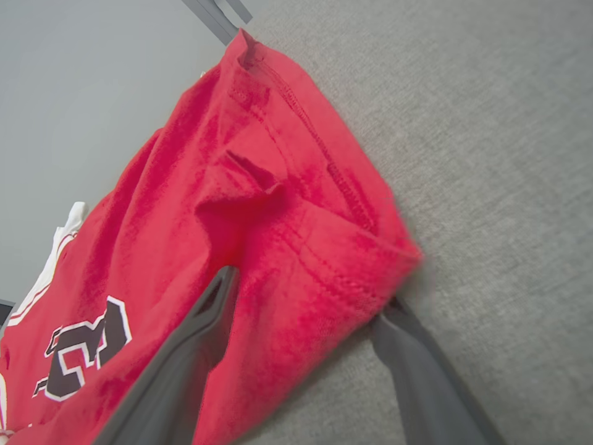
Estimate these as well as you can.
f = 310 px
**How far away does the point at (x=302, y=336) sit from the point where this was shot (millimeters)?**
About 96 mm from the camera.

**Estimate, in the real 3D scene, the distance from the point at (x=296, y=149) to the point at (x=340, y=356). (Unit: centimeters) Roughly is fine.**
About 9 cm, straight-line.

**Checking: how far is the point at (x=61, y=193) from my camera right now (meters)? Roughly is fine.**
I'd estimate 0.69 m.

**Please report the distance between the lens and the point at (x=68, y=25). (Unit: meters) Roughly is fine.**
About 0.51 m from the camera.

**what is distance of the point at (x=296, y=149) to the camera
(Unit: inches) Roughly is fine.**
About 5 in from the camera.

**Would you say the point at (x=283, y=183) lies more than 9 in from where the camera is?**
no

